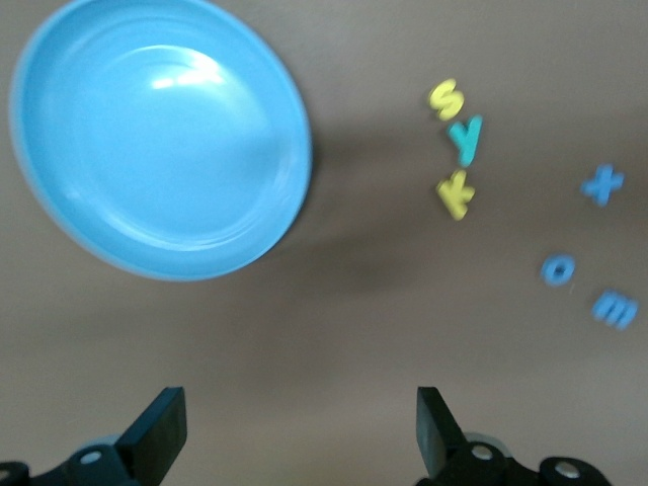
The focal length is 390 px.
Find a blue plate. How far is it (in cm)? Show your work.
Position in the image: (160, 134)
Edges: (13, 140), (310, 140)
Span in pixels = 310 - 13 = 297 px
Physical span ≈ 19.9 cm
Distance = focal length * physical span / span in pixels = 390 * 19.9 / 297 = 26.1 cm
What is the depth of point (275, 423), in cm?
40.2
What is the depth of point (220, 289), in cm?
34.1
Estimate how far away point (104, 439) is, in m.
0.401
